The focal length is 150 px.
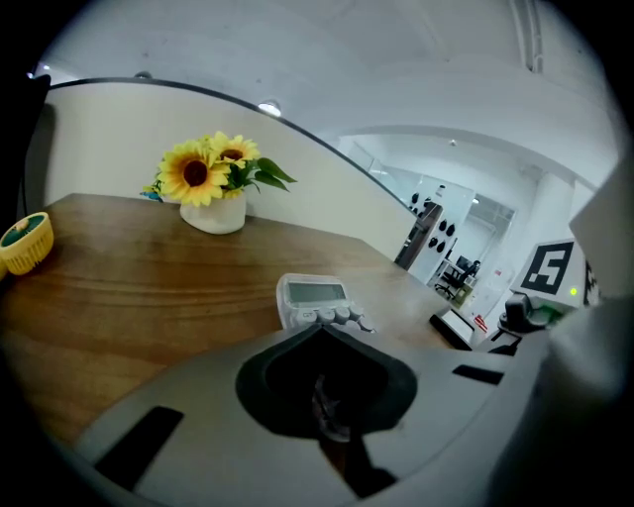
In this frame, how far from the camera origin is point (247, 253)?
0.738 feet

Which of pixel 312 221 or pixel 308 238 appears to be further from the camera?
pixel 312 221

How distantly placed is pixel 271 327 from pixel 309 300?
0.155 feet

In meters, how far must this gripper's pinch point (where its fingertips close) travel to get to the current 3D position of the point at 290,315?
0.047

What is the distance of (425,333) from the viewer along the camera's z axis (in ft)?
0.685

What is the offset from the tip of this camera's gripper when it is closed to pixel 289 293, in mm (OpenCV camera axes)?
(-39, -10, 39)

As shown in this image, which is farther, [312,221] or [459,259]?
[459,259]

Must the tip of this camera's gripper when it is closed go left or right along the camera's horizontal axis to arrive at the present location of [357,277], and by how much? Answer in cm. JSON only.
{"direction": "right", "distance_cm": 7.0}

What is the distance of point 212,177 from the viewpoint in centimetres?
16.2

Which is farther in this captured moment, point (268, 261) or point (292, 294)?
point (268, 261)

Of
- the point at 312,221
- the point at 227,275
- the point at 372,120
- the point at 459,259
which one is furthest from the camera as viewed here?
the point at 459,259

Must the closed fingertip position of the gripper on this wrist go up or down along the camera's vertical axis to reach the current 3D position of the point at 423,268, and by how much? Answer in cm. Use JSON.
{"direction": "down", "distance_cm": 34.5}

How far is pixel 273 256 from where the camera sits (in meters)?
0.249

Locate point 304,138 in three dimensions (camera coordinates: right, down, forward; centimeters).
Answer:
(-4.2, -31.8, 35.8)

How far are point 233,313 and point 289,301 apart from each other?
0.185 feet

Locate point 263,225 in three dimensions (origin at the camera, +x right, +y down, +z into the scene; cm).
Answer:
(-14.3, -6.7, 36.0)

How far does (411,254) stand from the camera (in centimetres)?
148.8

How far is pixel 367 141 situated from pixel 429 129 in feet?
7.233

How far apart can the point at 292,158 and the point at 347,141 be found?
333.3 cm

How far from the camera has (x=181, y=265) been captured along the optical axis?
140mm

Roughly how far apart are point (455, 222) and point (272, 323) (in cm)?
386.0

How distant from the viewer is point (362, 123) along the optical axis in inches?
82.97

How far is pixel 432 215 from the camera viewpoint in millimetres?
1352

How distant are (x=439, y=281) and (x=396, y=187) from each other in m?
2.688

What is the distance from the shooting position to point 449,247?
264.1cm

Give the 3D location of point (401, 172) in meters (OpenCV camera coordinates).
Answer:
(2.184, -2.104, 3.419)

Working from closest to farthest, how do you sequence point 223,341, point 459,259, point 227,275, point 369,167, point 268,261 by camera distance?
point 223,341 < point 227,275 < point 268,261 < point 459,259 < point 369,167
